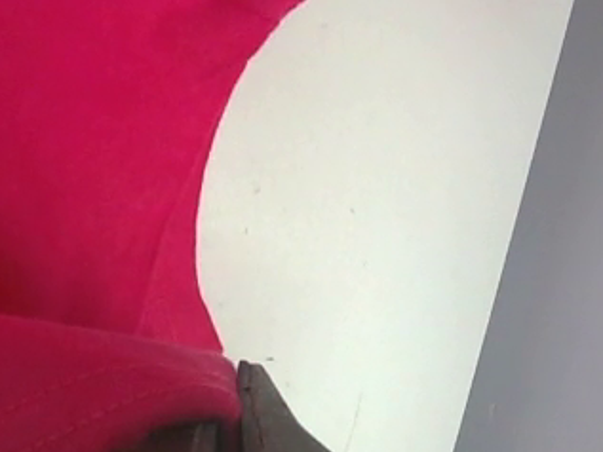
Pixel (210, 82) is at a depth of 27 cm.
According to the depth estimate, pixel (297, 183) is 33 cm from the camera.
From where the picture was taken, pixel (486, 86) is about 44 cm away.
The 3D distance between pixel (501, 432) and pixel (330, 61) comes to 33 cm.
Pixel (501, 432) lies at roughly 54 cm from the camera.
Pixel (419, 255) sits 43 cm from the camera.
